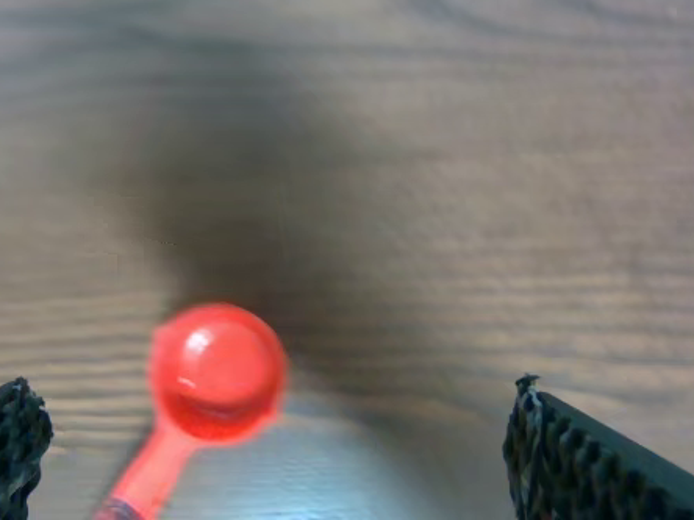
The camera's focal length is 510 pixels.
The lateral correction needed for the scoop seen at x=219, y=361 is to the left.
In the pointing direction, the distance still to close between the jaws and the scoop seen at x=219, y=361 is 13.2 centimeters.
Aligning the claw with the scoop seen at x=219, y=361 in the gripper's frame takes 3.0 centimeters to the left and 9.6 centimeters down.
